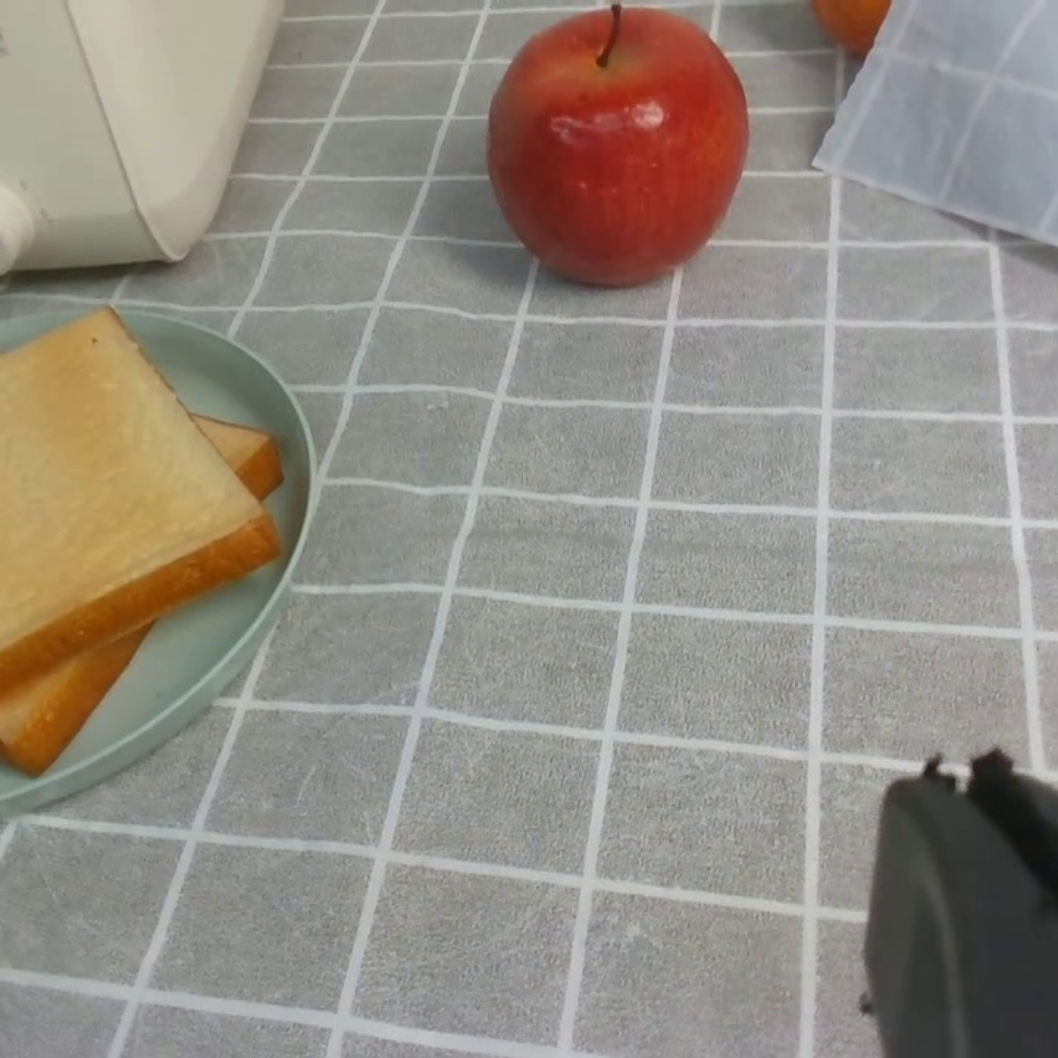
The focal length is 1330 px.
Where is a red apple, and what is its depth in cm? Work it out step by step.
Location: (617, 141)
Edge pixels: (486, 138), (746, 153)
Size in the image = √((746 - 486)² + (153 - 138)²) = 260 px
Real size ≈ 7.9 cm
Depth = focal length · real size / size in the image = 1330 · 7.9 / 260 = 40.4 cm
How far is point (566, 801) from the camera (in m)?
0.317
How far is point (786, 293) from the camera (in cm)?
42.6
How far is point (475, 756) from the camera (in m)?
0.330
